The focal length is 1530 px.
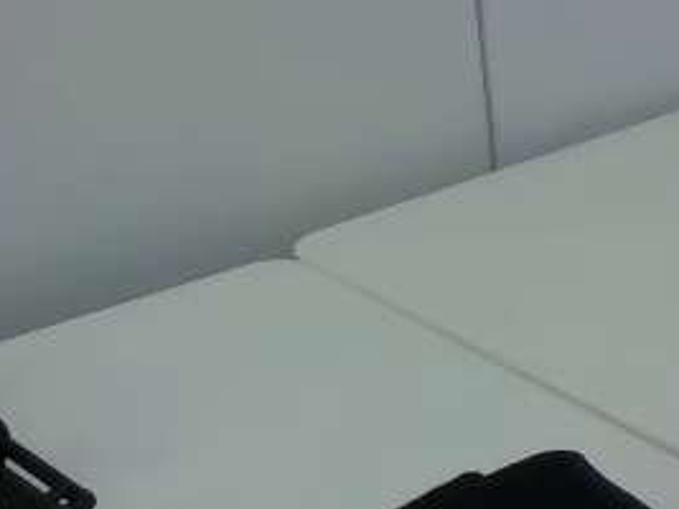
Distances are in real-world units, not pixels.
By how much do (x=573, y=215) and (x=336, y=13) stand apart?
0.196 meters

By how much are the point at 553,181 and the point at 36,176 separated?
331 millimetres

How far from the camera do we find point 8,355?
0.864 metres

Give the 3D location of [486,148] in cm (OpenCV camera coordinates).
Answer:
(10.1, -7.3, 106.2)

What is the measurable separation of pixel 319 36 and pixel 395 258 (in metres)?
0.159

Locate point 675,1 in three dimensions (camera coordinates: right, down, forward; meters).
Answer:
(0.234, -0.177, 1.089)

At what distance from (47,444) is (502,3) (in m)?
0.457

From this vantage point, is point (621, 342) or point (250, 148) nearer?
point (621, 342)

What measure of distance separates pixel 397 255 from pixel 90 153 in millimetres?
197

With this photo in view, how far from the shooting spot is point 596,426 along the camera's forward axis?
2.249 feet

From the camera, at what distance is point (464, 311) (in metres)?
0.826

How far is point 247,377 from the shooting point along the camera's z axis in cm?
78.8

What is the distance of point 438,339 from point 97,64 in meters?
0.277

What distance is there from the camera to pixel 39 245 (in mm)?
937

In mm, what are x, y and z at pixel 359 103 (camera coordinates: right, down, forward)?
(13, -99, 1005)

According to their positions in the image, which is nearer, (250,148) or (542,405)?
(542,405)

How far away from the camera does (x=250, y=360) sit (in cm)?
80.9

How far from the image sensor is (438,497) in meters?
0.630

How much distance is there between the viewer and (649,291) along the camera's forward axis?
81.6 centimetres

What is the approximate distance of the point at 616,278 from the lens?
2.758 feet
